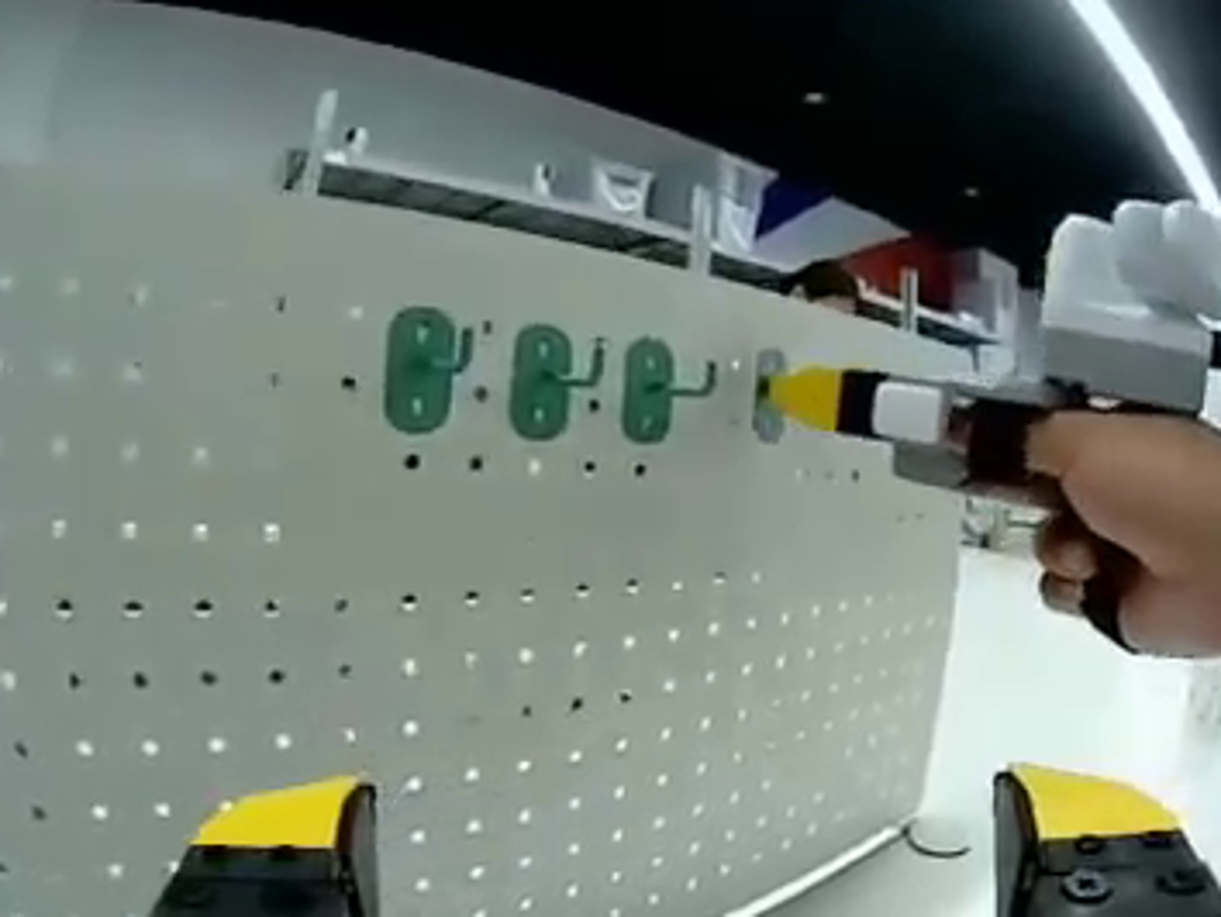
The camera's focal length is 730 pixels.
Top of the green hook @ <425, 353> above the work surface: 0.33m
